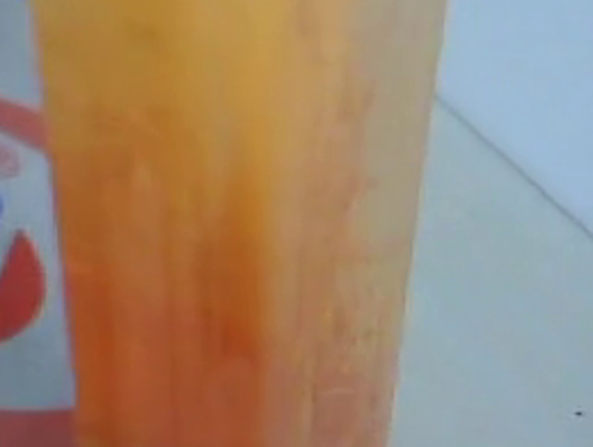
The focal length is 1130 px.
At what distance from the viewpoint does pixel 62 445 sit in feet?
0.371

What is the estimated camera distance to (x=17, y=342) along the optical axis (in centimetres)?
10.5

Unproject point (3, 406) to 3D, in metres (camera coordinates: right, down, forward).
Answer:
(-0.029, 0.018, 0.110)

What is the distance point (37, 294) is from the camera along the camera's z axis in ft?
0.336

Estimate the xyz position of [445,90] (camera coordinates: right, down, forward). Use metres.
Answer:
(0.056, -0.050, 0.425)

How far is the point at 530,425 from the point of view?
29.2 centimetres

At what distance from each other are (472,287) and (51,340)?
0.246m

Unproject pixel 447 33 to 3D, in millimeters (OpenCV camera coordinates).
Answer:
(55, -69, 416)

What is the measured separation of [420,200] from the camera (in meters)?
0.376

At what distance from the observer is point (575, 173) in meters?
0.362

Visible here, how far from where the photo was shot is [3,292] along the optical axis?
0.102 m

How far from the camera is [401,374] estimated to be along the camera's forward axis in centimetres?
30.5

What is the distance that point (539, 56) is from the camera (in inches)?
14.55
